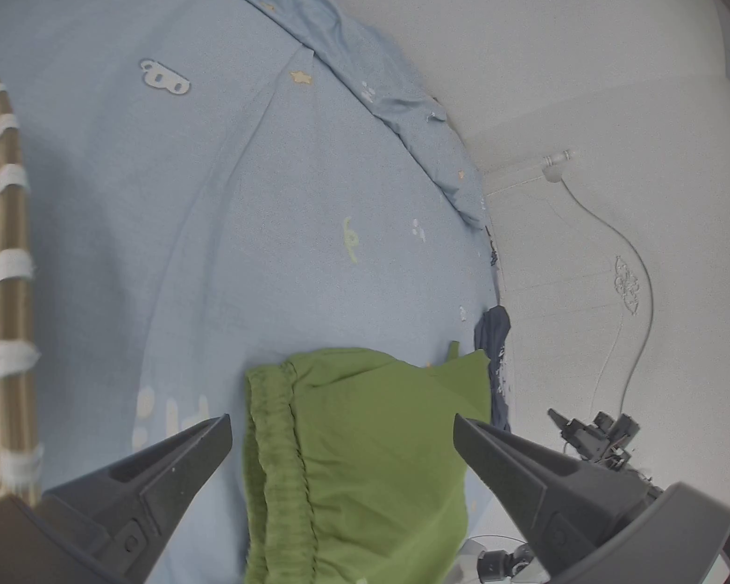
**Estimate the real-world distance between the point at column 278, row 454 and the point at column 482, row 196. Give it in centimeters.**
96.6 cm

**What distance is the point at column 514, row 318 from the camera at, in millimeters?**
929 mm

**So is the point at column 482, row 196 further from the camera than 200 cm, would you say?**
No

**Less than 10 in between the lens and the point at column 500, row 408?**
No

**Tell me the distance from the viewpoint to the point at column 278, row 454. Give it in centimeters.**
12.0 cm

